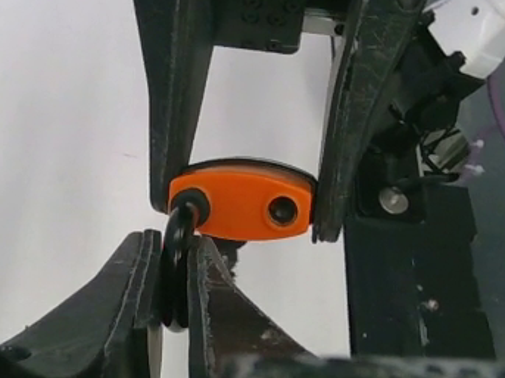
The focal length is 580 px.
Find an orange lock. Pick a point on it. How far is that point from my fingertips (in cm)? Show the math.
Where the fingertips would meet: at (177, 243), depth ≈ 15.0 cm
Orange lock: at (249, 200), depth ≈ 17.0 cm
Ahead = object depth − fingertip depth = 17.0 − 15.0 = 2.0 cm
Right of the fingertips ≈ 2.1 cm
Down from the fingertips ≈ -1.0 cm
Straight-line distance = √(ahead² + right² + down²) = √(2.0² + 2.1² + (-1.0)²) = 3.1 cm
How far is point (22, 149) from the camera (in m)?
0.54
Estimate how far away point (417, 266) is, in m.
0.54
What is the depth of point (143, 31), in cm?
18.0
